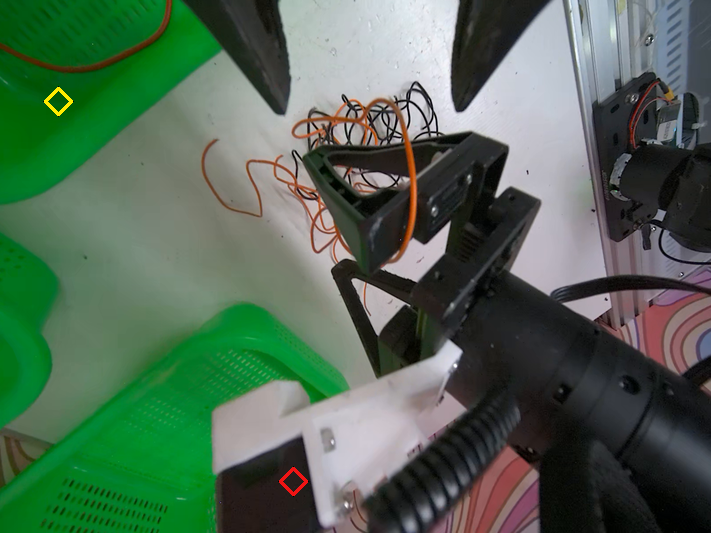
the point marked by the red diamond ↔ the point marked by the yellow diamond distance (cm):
28.7
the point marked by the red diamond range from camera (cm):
9.0
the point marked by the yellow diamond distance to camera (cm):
22.5
